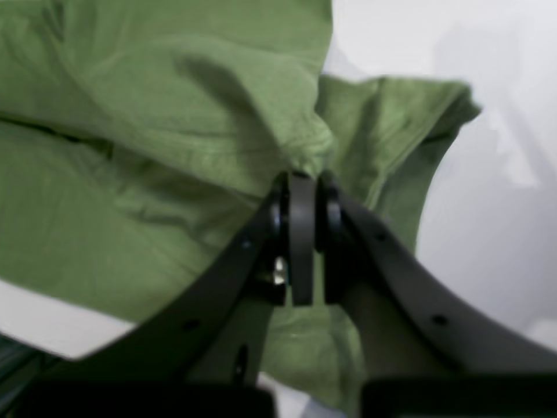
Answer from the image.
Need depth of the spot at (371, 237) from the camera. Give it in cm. 8.1
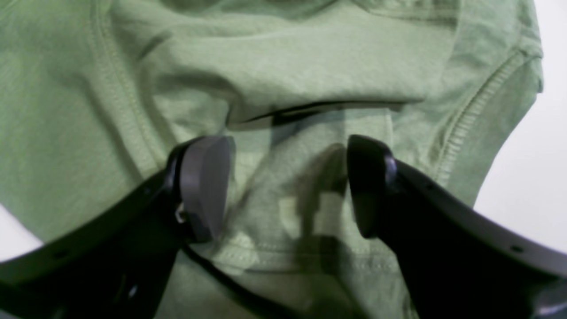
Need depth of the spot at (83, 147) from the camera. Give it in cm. 10.6
